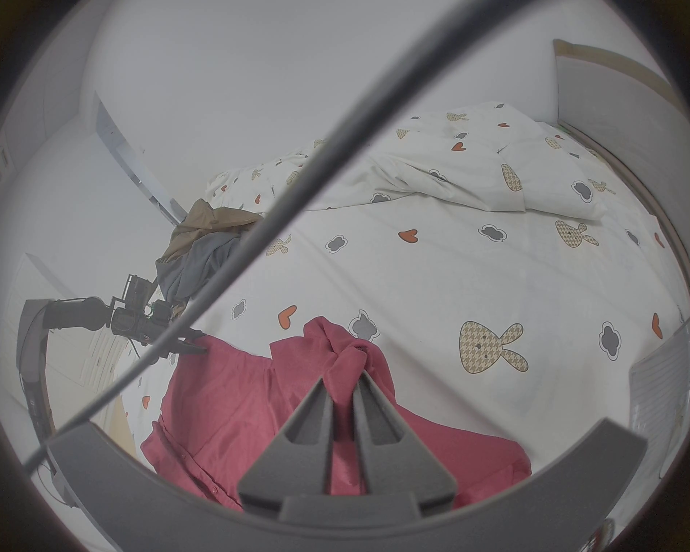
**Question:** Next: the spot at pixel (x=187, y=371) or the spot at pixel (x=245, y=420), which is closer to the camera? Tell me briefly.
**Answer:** The spot at pixel (x=245, y=420).

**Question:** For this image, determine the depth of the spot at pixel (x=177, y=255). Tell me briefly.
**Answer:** It's 453 mm away.

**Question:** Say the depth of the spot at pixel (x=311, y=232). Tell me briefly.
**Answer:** It's about 438 mm away.

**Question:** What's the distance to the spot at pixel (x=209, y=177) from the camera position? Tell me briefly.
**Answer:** It's 1180 mm away.

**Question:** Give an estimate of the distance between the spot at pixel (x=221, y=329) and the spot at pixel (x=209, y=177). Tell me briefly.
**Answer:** Around 1459 mm, point to point.

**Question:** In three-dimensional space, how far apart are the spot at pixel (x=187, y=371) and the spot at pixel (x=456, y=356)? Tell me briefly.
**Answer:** My estimate is 480 mm.

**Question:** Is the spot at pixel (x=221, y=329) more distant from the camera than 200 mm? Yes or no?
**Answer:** yes

